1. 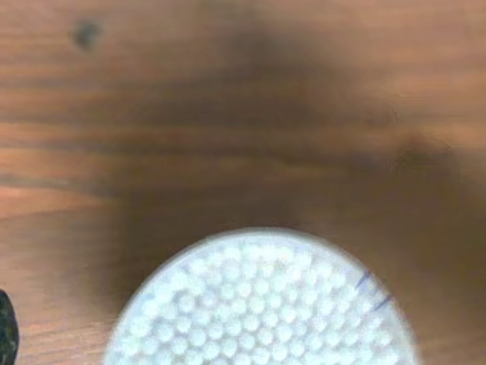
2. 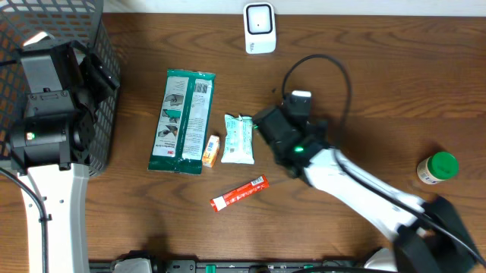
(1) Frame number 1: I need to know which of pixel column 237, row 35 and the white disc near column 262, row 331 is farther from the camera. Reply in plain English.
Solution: Between pixel column 237, row 35 and the white disc near column 262, row 331, the greater distance from the camera belongs to pixel column 237, row 35.
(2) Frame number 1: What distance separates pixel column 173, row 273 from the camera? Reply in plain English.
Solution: The camera sees pixel column 173, row 273 at a depth of 13.4 cm.
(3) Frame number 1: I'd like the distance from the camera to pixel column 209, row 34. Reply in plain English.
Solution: Relative to the camera, pixel column 209, row 34 sits at a depth of 24.4 cm.
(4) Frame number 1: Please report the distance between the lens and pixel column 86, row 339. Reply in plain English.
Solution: Seen from the camera, pixel column 86, row 339 lies at a depth of 19.9 cm.
